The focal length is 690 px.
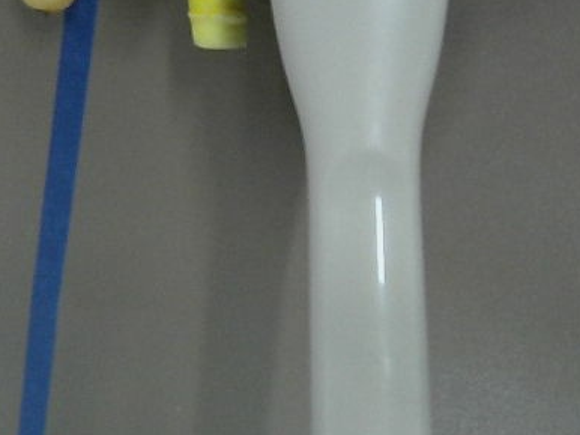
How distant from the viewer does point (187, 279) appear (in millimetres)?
242

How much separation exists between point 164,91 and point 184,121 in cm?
1.1

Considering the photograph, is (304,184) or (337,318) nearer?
(337,318)

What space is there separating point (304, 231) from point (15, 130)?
101 mm

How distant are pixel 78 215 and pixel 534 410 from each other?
172 millimetres

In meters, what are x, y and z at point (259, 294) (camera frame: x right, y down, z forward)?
(-0.011, 0.026, 0.241)

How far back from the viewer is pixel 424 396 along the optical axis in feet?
0.42

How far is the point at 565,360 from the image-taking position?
23.7 cm

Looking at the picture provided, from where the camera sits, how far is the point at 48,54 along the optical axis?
0.728 feet

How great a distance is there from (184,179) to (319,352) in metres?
0.12

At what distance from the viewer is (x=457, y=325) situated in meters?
0.24

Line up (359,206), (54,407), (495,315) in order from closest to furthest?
(359,206), (495,315), (54,407)

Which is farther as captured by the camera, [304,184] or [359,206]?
[304,184]

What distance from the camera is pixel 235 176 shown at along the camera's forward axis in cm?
22.8

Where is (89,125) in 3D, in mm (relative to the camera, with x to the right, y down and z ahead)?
(-66, -30, 228)

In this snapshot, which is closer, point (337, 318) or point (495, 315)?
point (337, 318)

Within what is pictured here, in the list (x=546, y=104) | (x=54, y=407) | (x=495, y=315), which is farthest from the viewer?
(x=54, y=407)

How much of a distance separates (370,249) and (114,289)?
14.5 centimetres

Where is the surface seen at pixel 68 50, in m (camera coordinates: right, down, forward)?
(-0.070, -0.053, 0.221)

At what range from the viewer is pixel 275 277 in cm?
23.9

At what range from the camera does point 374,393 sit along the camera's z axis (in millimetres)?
125

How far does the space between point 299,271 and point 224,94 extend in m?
0.07

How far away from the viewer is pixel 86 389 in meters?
0.26
